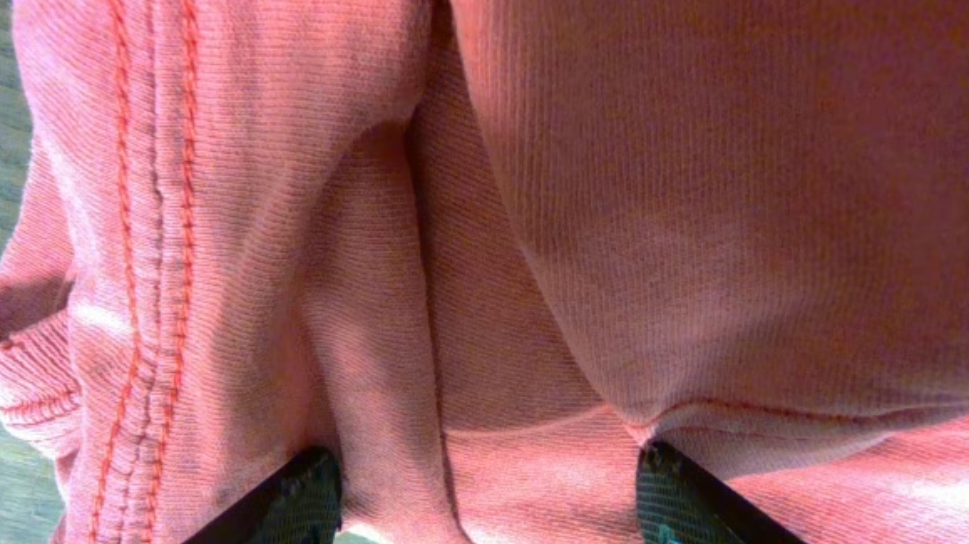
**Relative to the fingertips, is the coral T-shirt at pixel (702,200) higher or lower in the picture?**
higher

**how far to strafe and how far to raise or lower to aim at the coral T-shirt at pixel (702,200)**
right: 29 millimeters, up: 50 millimeters

